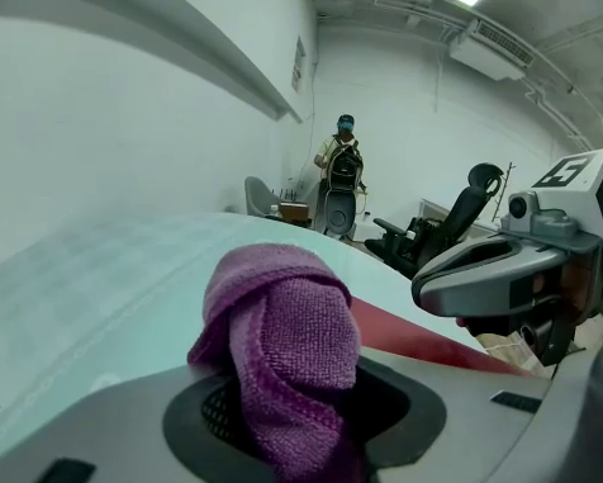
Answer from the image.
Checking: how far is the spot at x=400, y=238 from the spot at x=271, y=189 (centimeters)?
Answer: Approximately 144.3 cm.
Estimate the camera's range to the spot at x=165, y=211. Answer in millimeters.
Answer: Its depth is about 731 mm.
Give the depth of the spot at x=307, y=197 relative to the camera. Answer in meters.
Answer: It's roughly 2.677 m from the lens.
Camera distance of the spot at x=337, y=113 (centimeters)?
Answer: The camera is 225.2 cm from the spot at x=337, y=113.
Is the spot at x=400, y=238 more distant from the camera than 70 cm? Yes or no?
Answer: Yes.
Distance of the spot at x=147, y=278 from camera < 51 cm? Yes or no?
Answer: Yes.
